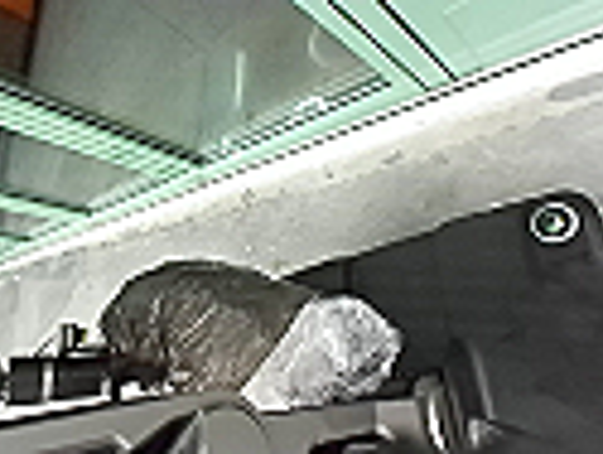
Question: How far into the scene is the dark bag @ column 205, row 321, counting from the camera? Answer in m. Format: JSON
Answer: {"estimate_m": 0.580}

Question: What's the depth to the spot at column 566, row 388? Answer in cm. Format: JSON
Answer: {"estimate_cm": 52.5}

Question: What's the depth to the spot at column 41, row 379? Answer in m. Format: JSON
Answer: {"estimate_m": 0.533}

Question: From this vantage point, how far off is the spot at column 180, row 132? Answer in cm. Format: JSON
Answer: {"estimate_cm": 136.3}

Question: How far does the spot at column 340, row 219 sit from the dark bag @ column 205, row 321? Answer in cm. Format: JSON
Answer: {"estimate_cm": 65.9}

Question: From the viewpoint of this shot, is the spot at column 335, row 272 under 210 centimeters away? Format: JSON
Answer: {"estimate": true}

